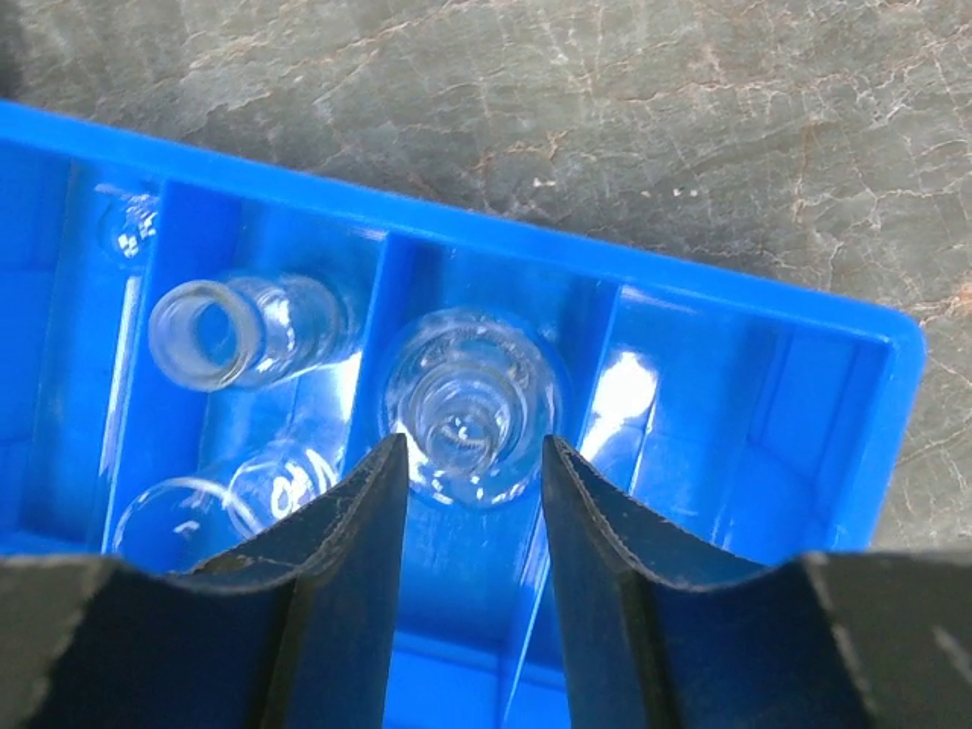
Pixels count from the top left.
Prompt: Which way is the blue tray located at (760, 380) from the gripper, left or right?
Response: right

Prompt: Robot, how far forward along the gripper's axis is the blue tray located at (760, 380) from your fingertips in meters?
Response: 0.080 m

